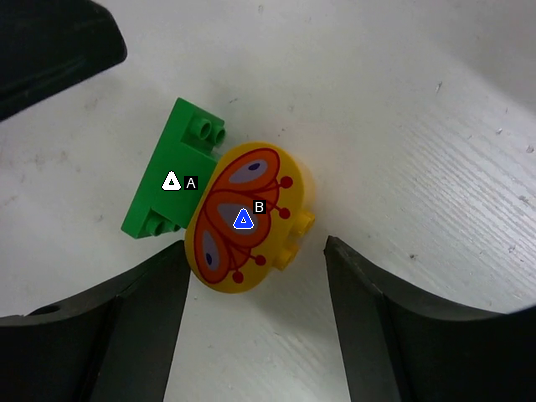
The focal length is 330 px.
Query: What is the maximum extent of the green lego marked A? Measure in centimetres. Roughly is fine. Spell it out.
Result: six centimetres
